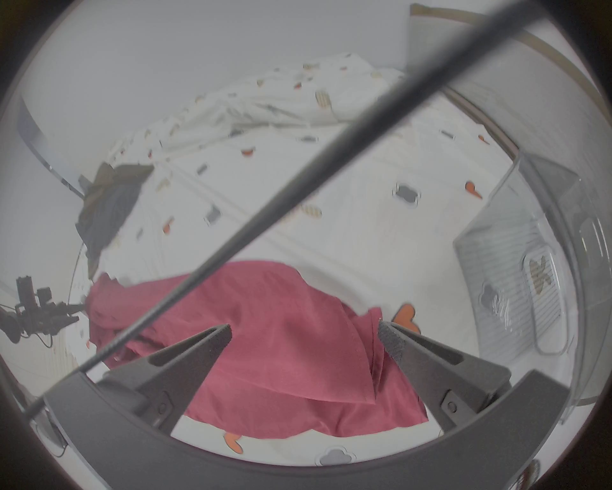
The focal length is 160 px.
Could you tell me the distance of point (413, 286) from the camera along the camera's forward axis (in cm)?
17.3

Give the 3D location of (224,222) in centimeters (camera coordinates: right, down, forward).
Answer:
(-14.2, -3.9, 26.9)

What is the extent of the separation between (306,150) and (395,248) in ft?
0.819

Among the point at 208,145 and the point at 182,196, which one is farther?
the point at 208,145

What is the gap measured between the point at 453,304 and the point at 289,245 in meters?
0.228

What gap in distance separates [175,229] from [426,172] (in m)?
0.500

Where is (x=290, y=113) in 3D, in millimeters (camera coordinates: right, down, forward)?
(-35, -310, 328)

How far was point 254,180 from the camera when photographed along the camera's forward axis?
296 millimetres

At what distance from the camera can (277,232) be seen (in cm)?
23.9

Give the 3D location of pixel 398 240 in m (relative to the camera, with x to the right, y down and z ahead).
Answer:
(0.123, -0.005, 0.200)

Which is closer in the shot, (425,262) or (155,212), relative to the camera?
(425,262)

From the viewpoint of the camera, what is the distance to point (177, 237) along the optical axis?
28.2cm

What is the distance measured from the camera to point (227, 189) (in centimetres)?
30.2

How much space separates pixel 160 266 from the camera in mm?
263

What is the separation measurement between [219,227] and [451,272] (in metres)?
0.357

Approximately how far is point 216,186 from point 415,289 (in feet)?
1.291

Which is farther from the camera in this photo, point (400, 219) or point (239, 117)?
point (239, 117)

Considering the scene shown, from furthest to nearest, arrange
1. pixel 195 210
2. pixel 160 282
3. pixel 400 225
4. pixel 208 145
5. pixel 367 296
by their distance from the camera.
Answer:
pixel 208 145 > pixel 195 210 > pixel 160 282 > pixel 400 225 > pixel 367 296

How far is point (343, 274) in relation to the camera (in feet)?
0.647

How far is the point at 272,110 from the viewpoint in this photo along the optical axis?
338 mm

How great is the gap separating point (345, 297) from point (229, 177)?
0.317 m

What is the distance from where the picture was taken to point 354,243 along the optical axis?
0.210 metres

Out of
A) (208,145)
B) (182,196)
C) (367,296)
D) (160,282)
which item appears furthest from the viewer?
(208,145)
